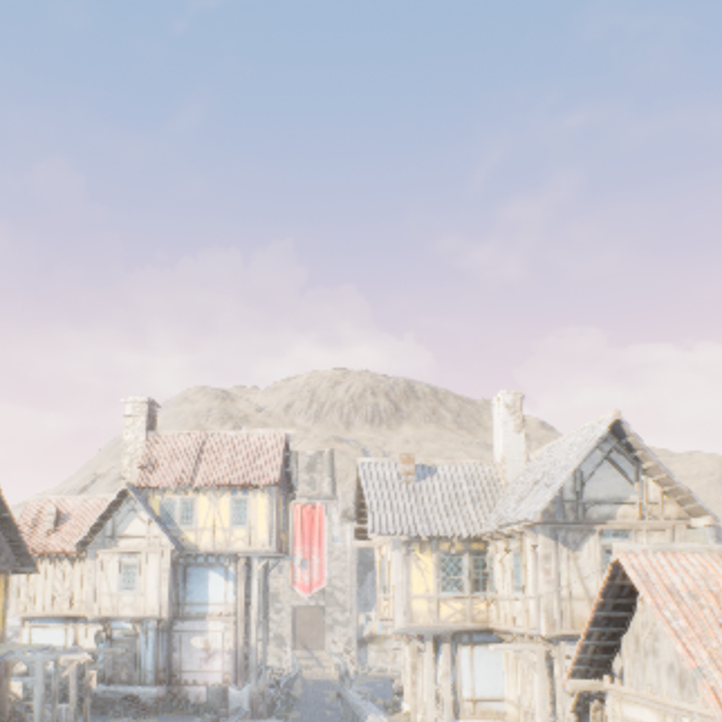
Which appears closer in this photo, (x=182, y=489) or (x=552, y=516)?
(x=552, y=516)

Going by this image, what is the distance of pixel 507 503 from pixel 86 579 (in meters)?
20.3

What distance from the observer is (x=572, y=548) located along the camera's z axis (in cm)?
1980

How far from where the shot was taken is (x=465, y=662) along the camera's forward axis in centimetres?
2331

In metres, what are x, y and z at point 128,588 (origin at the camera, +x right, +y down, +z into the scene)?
(-10.45, 10.37, 30.08)

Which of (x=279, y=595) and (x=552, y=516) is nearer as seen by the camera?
(x=552, y=516)

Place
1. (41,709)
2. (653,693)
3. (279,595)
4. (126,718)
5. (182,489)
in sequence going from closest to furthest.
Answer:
(653,693) < (41,709) < (126,718) < (182,489) < (279,595)

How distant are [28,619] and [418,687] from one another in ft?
62.6

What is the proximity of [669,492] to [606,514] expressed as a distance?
1847 mm

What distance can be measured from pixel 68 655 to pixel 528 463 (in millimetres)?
17325

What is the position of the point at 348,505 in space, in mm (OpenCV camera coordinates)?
(-1322, 14099, 66423)

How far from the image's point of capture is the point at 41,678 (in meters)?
21.8

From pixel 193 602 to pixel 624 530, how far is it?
755 inches

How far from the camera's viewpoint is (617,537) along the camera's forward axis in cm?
2009

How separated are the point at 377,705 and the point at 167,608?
35.5ft

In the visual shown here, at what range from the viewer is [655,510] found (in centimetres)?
2061

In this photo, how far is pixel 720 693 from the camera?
37.1ft

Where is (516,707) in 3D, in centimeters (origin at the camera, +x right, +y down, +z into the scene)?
(490, 1110, 2196)

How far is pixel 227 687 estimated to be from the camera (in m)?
28.6

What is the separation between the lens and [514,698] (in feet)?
72.9

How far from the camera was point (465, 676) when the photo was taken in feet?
76.0

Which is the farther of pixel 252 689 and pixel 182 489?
pixel 182 489

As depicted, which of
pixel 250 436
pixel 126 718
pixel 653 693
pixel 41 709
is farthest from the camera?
pixel 250 436
